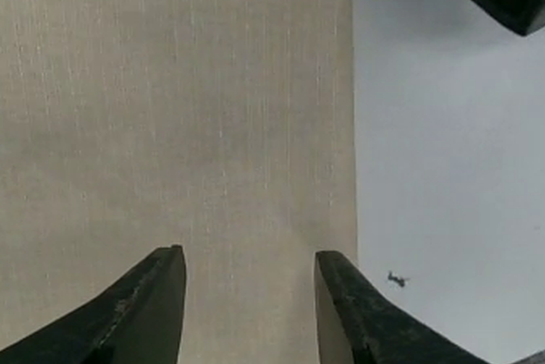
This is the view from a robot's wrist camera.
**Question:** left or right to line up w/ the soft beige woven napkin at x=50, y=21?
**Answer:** Left

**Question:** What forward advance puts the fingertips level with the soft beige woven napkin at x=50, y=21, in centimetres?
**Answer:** 9.1 cm

